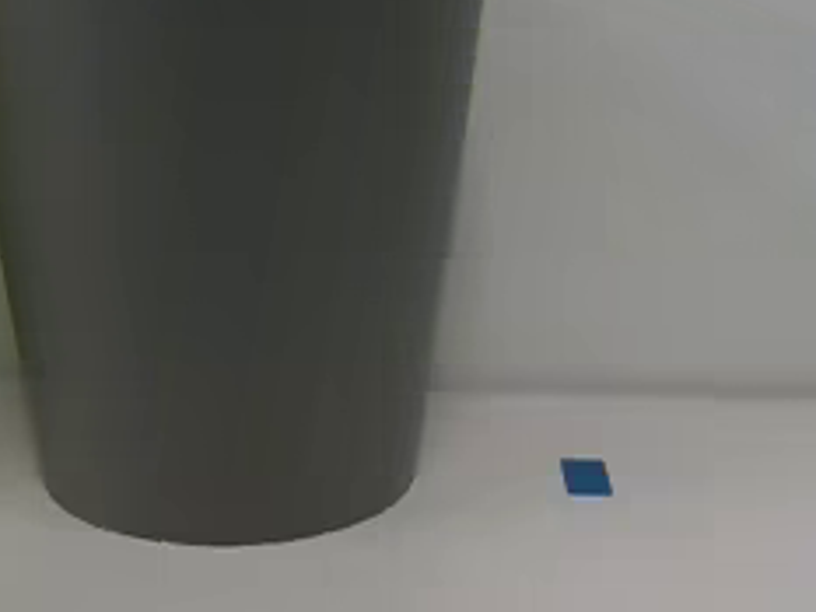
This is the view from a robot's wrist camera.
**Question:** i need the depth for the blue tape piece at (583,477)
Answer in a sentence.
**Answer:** It's roughly 57.7 centimetres from the lens.

